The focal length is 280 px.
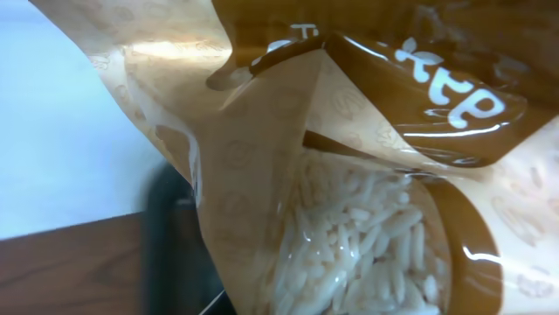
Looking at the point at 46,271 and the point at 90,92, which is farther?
the point at 46,271

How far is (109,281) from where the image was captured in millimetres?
446

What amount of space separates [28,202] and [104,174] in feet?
0.38

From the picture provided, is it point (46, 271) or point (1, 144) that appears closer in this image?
point (1, 144)

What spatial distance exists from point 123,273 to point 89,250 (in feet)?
0.24

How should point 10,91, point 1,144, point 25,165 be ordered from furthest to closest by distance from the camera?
point 25,165, point 1,144, point 10,91

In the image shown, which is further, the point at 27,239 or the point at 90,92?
the point at 27,239

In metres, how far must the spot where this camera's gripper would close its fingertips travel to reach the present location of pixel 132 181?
0.45

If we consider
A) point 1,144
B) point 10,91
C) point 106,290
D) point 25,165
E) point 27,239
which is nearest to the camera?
point 10,91

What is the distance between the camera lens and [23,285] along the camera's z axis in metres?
0.42

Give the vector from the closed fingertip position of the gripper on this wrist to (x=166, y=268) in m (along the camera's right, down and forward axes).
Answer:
(-0.192, 0.151, 0.377)

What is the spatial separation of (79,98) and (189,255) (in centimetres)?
29.9

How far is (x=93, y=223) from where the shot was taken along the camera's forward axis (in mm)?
502

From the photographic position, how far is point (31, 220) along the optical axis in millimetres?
448

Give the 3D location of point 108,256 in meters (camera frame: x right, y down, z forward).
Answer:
(-0.289, 0.165, 0.470)

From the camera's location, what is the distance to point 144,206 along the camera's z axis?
52.5 cm

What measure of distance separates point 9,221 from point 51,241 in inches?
2.55

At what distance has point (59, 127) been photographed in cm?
35.4

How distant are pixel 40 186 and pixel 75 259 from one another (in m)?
0.13

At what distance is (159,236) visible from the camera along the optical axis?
0.51m

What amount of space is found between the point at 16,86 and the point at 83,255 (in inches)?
11.46

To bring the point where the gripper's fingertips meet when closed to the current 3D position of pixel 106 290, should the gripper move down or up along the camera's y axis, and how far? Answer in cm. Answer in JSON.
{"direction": "down", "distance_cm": 17.2}

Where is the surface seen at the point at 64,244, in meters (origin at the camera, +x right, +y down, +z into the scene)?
(-0.365, 0.145, 0.471)

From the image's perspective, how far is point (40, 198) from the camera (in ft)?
1.39

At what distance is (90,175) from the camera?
16.78 inches

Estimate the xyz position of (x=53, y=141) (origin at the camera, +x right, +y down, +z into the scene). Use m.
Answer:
(-0.296, -0.022, 0.365)
